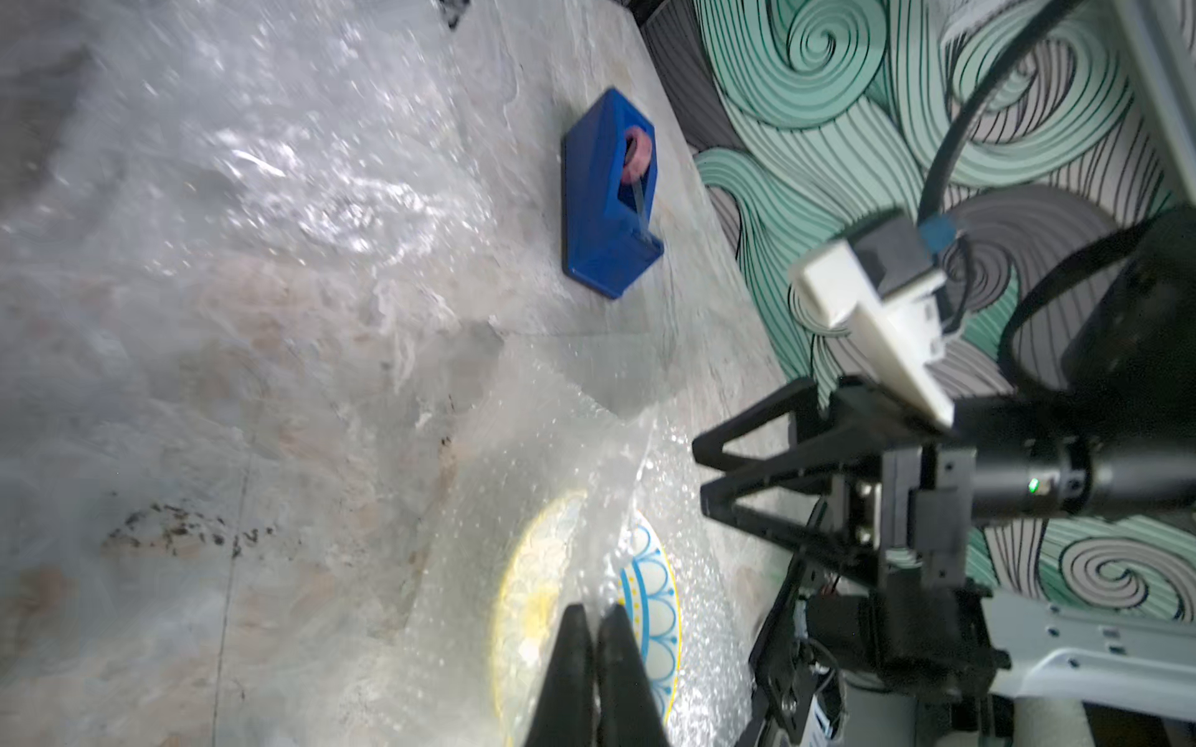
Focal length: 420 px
> Width of the blue tape dispenser at <608, 206> please. Report lengths in metres. Format: JSON
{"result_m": 0.081}
> Camera distance of the blue tape dispenser at <608, 206>? Report lengths in metres. Format: JSON
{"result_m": 0.328}
> What is the direct line distance between the blue tape dispenser at <608, 206> and the bowl at <649, 614>? Report lengths in metres. Format: JSON
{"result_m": 0.269}
> Tell me the distance from the camera to the bowl at <649, 614>. Report lengths in metres. Format: JSON
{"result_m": 0.242}
